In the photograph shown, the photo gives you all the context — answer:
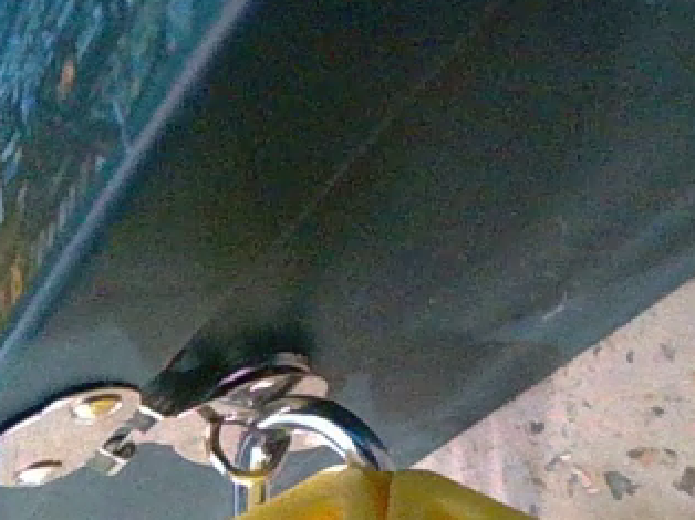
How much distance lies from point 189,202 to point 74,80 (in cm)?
1.6

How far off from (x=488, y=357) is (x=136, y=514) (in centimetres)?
6.1

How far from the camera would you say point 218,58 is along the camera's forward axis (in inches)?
2.15

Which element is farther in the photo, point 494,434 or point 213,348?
point 494,434

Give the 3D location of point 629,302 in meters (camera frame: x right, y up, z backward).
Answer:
(0.034, -0.005, -0.105)

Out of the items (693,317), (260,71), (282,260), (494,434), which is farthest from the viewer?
(494,434)

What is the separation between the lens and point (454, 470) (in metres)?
0.134

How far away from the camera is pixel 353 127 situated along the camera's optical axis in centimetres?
6.3

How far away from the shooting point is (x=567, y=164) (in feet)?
0.247

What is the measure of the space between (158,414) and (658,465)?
0.196 ft

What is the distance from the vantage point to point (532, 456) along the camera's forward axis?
0.121 m

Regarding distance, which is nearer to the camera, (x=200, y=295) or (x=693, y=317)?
(x=200, y=295)

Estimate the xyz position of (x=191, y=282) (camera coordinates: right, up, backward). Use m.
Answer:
(-0.014, -0.002, -0.076)

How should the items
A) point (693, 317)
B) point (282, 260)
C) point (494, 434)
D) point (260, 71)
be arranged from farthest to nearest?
1. point (494, 434)
2. point (693, 317)
3. point (282, 260)
4. point (260, 71)

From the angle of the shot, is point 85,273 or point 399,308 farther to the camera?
point 399,308

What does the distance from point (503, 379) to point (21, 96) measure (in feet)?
0.229

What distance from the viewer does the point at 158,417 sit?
0.096 meters

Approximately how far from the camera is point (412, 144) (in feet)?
0.221

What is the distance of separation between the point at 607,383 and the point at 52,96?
0.076m

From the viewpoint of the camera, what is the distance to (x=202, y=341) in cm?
8.6

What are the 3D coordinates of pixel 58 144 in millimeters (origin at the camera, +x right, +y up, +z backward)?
(-25, 10, -74)

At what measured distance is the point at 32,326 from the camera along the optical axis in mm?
76

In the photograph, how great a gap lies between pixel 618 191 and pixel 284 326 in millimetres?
35
